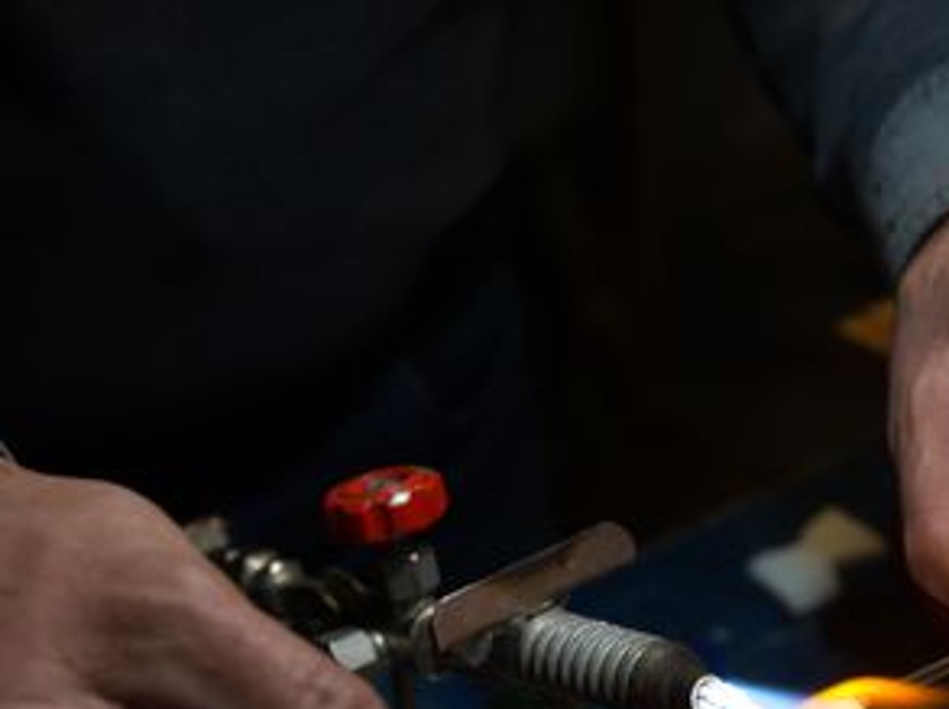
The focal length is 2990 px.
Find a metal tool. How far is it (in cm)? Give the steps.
Location: (468, 616)
Endpoints: (195, 526), (733, 687)
Size in pixels = sqrt((733 - 195)**2 + (687 - 526)**2) = 562 px
True size ~ 12.5 cm
Distance from the camera = focal length * true size / size in pixels = 2990 * 12.5 / 562 = 66.5 cm
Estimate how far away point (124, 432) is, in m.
0.893
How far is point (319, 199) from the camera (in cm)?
87.9
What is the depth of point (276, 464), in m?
0.938
